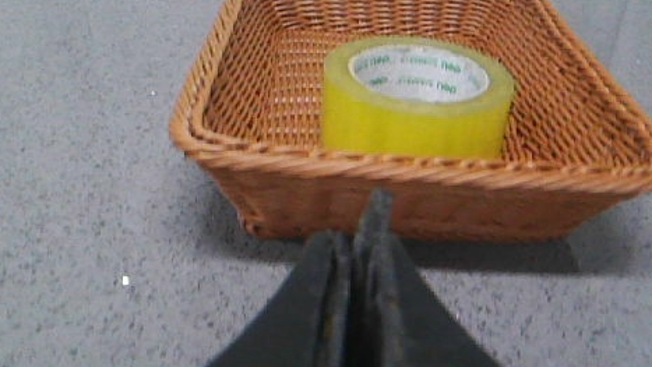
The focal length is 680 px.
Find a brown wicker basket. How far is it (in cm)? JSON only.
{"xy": [260, 151], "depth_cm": 29.6}
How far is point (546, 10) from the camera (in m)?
0.509
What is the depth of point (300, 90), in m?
0.483
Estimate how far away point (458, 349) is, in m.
0.076
